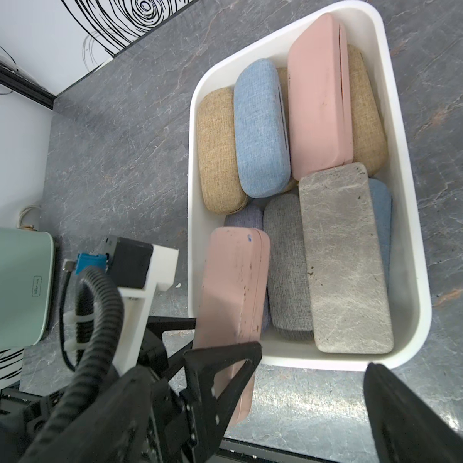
Q: To keep a napkin apart from the pink case at 320,113, which side of the photo, left or right, should it be placed on?
A: left
Q: Pulling the pink case at 320,113 toward the side edge of the photo it's closest to: left or right?
A: right
Q: Suppose two copies of the white bin at 409,301 slid sideways at the same speed in opposite directions. Which way, right or left, is the one that exits the photo last going?
A: left
Q: Suppose the white bin at 409,301 gets nudged to the left in the picture; would it end up more centred?
A: yes
